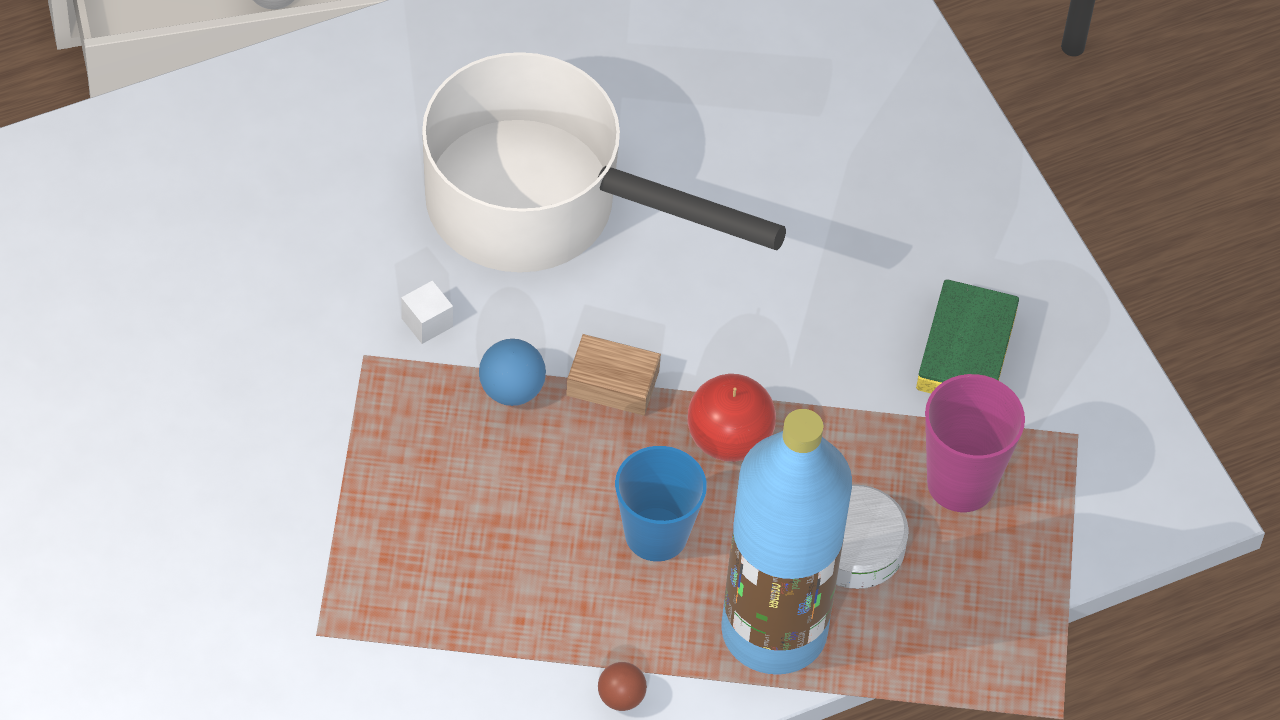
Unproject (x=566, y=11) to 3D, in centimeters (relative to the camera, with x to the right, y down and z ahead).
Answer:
(-6.7, -31.6, 375.6)

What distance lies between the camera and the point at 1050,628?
3.423m

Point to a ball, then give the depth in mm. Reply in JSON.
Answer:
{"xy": [622, 686], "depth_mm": 3333}

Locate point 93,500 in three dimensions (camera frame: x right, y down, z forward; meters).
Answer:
(-0.455, 0.117, 3.451)

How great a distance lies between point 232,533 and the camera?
3.439 metres

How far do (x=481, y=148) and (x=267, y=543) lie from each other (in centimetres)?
44.2

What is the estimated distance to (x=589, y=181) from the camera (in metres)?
3.648

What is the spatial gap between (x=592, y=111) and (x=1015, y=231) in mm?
387

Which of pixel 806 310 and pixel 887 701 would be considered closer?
pixel 806 310

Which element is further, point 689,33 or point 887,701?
point 887,701

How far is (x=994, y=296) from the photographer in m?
3.571

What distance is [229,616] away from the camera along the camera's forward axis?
11.140 feet

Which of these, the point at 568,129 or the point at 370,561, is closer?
the point at 370,561

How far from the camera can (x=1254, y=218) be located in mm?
4759

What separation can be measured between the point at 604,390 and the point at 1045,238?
16.98 inches

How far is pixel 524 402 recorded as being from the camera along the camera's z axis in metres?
3.498

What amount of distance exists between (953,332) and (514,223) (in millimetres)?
387

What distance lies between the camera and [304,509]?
11.335 ft

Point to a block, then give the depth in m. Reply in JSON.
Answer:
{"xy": [613, 374], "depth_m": 3.506}
